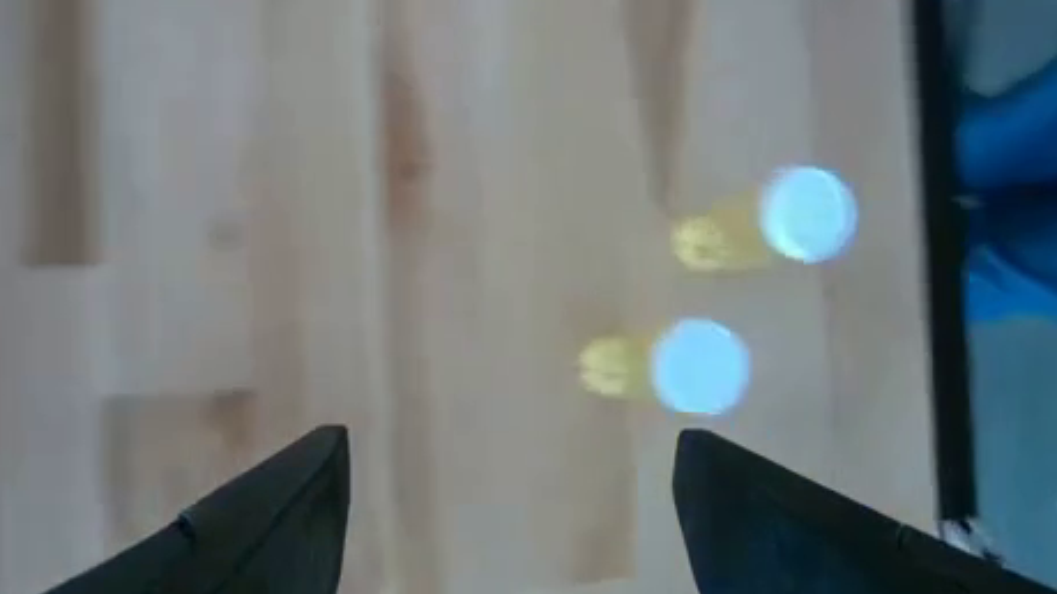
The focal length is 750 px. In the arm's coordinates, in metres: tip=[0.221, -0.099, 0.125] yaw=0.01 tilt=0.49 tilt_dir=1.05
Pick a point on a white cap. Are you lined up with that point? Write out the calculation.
White cap: pixel (701, 355)
Spot straight below the gripper: (376, 423)
Error right in the image ~ 0.084 m
Error up in the image ~ 0.020 m
Image right, in the arm's axes = (cos(yaw), sin(yaw)) = (cos(0.01), sin(0.01)) = (1.000, 0.010)
Image up, in the arm's axes = (-sin(yaw), cos(yaw)) = (-0.010, 1.000)
Move = error right * image right + error up * image up = 0.084 * (1.000, 0.010) + 0.020 * (-0.010, 1.000) = (0.084, 0.021) m
Goal = tip + move = (0.221, -0.099) + (0.084, 0.021) = (0.305, -0.078) m
Distance to move = sqrt(0.084**2 + 0.021**2) = 0.087 m
Lined up (within 0.02 m)? 0.087 >= 0.02, so no
